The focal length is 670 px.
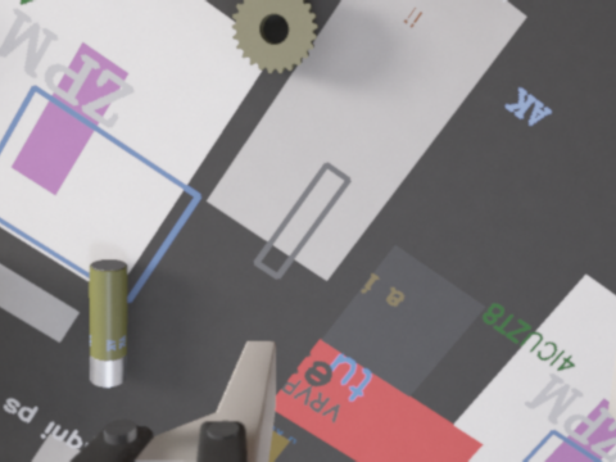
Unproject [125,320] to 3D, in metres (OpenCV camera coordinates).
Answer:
(-0.073, 0.035, 0.267)

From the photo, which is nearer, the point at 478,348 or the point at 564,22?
the point at 564,22

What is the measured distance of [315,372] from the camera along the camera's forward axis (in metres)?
0.281

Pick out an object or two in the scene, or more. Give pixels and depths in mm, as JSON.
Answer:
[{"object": "gear", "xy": [256, 35], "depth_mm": 228}, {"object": "battery", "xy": [108, 322], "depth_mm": 262}]

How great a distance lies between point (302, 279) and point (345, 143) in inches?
2.26

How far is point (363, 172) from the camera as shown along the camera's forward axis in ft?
0.837

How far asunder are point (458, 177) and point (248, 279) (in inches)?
3.62

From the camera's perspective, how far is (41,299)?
0.904 ft

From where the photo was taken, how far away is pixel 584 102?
24.4 centimetres

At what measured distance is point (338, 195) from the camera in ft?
0.847

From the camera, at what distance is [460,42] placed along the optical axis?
0.240m

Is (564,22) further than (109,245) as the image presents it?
No

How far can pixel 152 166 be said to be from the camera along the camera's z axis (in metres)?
0.257

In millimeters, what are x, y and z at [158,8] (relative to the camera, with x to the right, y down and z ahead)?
(-53, -79, 240)

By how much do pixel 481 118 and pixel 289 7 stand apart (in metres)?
0.081

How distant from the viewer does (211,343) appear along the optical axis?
10.97 inches

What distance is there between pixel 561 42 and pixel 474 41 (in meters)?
0.031
